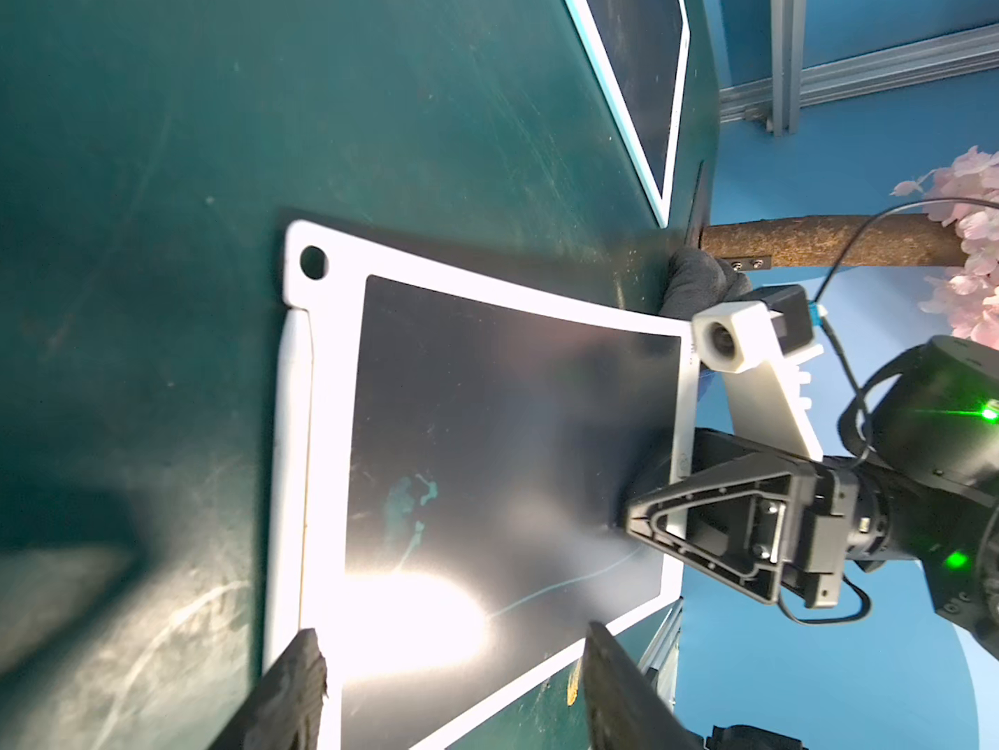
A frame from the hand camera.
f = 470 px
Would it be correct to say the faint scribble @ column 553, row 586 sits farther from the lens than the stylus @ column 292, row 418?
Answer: yes
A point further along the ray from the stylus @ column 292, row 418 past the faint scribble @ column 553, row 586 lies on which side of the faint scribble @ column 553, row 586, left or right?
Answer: right
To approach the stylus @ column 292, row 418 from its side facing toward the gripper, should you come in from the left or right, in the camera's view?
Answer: right
